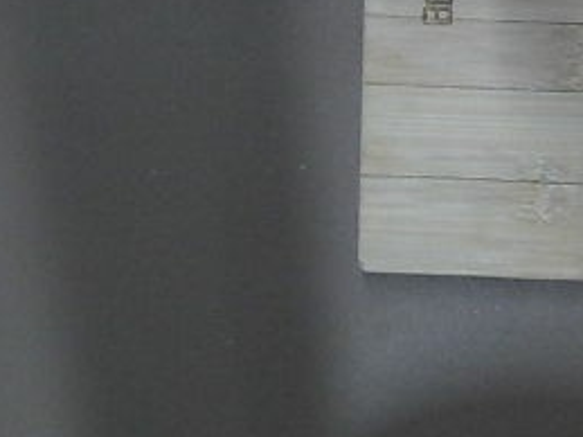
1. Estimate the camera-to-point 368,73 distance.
Along the camera's viewing axis, point 368,73 is 340 mm out.
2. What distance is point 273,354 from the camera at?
Point 273,354 appears at a camera distance of 384 mm.
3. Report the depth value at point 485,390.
Seen from the camera, point 485,390 lies at a depth of 374 mm.
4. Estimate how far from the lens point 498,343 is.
Relative to the camera, point 498,343 sits at a depth of 369 mm.
